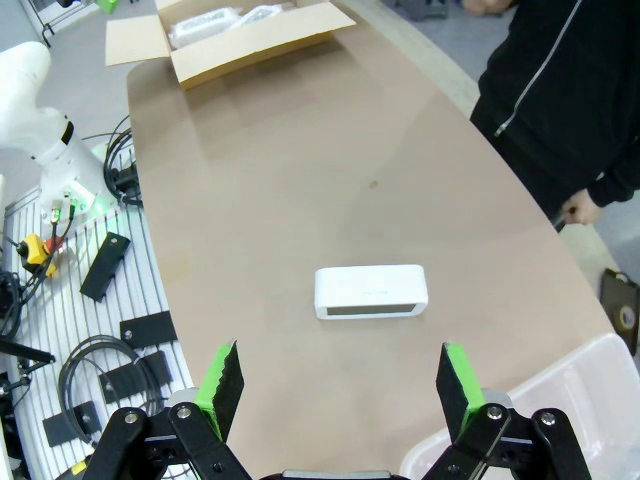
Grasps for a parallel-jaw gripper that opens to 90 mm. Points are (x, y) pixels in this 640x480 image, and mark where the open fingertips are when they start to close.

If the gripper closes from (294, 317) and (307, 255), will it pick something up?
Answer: No

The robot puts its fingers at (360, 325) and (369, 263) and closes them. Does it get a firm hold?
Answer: Yes

